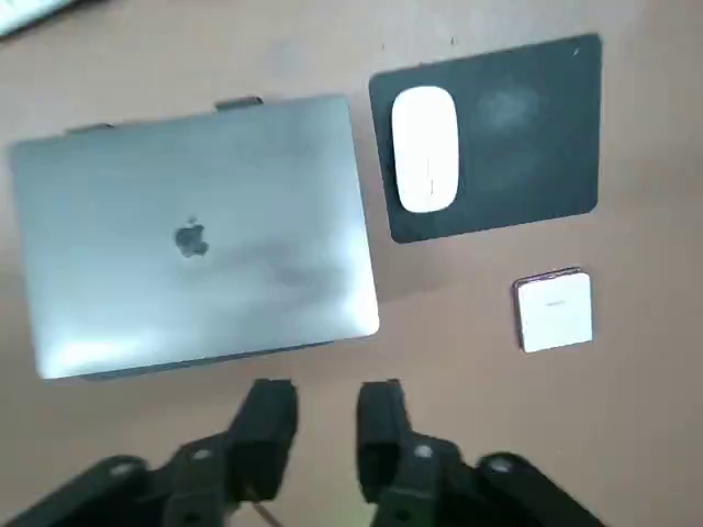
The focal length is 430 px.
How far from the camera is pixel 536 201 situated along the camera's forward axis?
1.382 feet

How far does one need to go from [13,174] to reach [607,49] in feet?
1.760

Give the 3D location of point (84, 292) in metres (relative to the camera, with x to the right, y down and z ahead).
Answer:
(-0.242, 0.022, 0.376)

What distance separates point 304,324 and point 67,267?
0.219 meters

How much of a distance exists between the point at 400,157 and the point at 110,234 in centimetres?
26.7

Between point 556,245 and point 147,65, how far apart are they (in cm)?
42.7

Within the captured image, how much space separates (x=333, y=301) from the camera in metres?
0.369

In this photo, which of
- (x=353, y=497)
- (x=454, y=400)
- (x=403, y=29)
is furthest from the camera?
(x=353, y=497)

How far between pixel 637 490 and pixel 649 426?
10.8 cm

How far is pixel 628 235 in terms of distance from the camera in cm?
43.4

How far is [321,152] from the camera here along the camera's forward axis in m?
0.365

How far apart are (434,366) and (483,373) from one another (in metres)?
0.060

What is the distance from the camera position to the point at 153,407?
510 millimetres

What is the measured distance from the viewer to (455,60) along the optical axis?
373 mm

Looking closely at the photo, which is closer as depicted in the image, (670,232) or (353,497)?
(670,232)

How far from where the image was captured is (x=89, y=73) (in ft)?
1.230

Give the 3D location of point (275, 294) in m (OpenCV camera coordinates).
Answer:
(-0.069, 0.023, 0.371)

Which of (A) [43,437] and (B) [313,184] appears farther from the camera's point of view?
(A) [43,437]

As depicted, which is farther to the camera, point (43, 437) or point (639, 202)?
point (43, 437)

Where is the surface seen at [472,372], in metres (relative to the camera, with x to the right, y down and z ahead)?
(0.138, 0.122, 0.495)

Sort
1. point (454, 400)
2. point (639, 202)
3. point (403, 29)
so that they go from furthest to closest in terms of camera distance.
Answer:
point (454, 400)
point (639, 202)
point (403, 29)

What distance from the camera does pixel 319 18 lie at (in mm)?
362

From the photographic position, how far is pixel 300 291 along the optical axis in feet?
1.215
